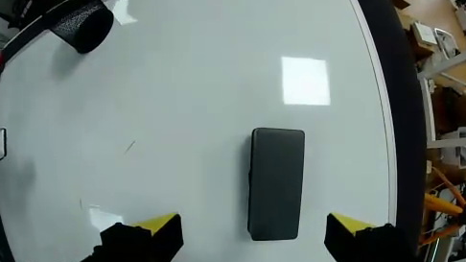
(1) How wide should I open the fingers to get around the eraser, in centimetres? No need to be exact. Reply in plain English.
Solution: roughly 5 centimeters
(2) At what distance from the camera does the eraser appear, in centimetres? No need to be exact. Reply in plain English.
Solution: Roughly 18 centimeters.
